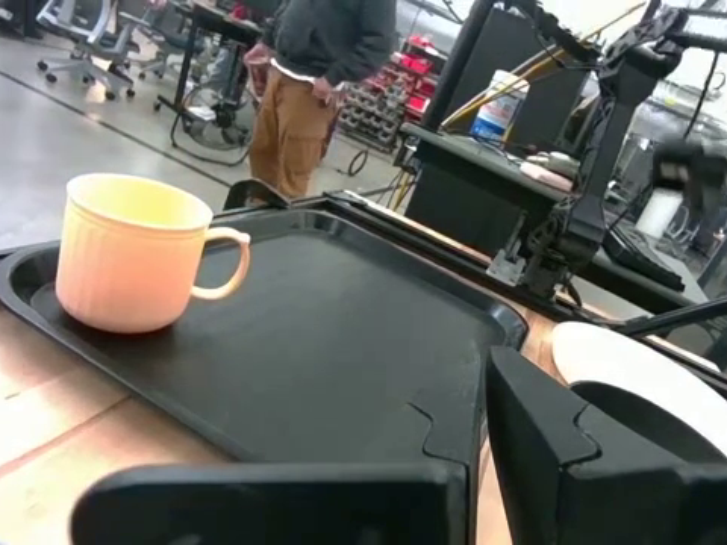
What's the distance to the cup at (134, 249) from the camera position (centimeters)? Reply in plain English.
Seen from the camera, the cup at (134, 249) lies at a depth of 31.1 centimeters.
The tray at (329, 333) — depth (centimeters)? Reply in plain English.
The distance from the camera to the tray at (329, 333) is 47.5 centimeters.
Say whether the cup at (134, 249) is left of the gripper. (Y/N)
Y
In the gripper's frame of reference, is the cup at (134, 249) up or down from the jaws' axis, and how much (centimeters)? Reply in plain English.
The TCP, moving up or down in the gripper's frame to center on the cup at (134, 249), needs to go 3.4 centimeters down.
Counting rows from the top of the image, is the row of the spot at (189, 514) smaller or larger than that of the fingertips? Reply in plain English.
The row number is larger for the spot at (189, 514).
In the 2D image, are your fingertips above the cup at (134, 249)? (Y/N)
N.
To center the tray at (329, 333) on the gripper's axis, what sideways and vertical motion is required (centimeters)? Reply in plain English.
To center the tray at (329, 333) on the tool axis, the gripper moves 11.7 centimeters to the left and 15.8 centimeters down.
